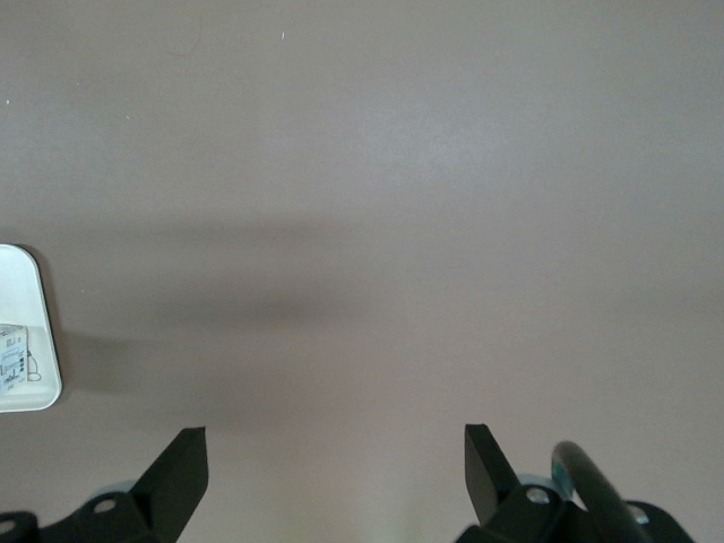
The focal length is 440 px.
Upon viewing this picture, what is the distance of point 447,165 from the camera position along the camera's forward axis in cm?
52.8

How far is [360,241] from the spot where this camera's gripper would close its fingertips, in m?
0.393

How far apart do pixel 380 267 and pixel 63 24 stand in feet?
1.485

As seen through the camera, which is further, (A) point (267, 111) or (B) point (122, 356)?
(B) point (122, 356)

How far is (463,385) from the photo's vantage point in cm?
58.8

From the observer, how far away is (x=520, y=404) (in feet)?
1.956

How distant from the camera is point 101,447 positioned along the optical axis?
594mm

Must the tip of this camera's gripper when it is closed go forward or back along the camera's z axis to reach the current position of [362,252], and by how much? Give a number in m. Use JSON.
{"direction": "forward", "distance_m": 0.383}

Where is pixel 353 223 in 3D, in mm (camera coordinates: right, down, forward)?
(-14, -61, 539)

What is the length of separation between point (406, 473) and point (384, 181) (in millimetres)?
404

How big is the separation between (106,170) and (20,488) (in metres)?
0.463

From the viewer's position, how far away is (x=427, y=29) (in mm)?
496

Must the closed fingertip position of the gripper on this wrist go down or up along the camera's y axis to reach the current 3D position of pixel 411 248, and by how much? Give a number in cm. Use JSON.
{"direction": "up", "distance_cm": 9.1}

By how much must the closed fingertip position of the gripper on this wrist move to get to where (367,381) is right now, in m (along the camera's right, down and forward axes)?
(0.014, 0.085, 0.419)

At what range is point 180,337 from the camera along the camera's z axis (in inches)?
22.21

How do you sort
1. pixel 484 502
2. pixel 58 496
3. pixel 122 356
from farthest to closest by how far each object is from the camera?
pixel 58 496 > pixel 122 356 > pixel 484 502

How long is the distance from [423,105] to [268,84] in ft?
0.596

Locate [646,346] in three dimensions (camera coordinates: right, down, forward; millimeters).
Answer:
(378, 99, 583)

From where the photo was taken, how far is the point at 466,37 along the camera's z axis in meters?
0.498

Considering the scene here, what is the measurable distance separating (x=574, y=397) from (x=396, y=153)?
16.03 inches

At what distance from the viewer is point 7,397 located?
0.567m

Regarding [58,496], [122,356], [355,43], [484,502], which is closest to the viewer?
[484,502]

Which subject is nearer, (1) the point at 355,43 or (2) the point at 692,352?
(1) the point at 355,43

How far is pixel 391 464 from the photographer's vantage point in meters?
0.611

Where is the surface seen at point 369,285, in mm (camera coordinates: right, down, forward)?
(6, 16, 556)

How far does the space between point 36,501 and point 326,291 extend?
511mm

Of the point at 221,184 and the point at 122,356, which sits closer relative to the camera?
the point at 221,184
